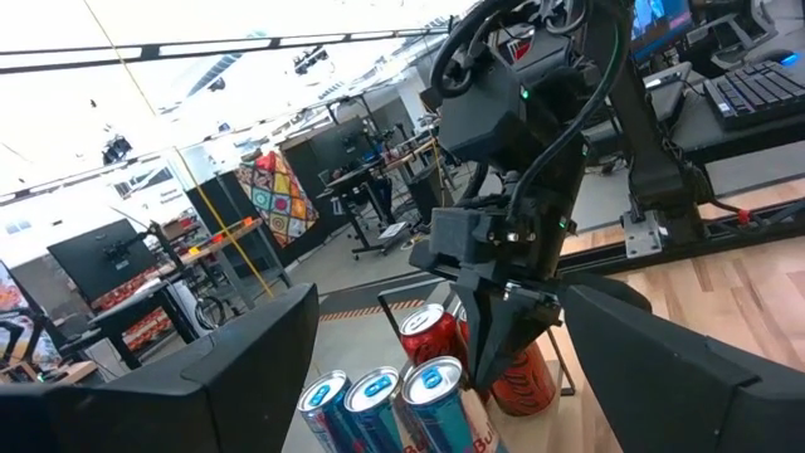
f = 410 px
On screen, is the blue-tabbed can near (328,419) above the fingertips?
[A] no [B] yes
[A]
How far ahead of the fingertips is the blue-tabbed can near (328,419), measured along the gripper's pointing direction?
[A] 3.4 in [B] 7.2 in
[B]
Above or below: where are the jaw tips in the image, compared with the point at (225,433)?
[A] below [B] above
[B]
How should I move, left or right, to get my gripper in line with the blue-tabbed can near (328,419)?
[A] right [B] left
[B]
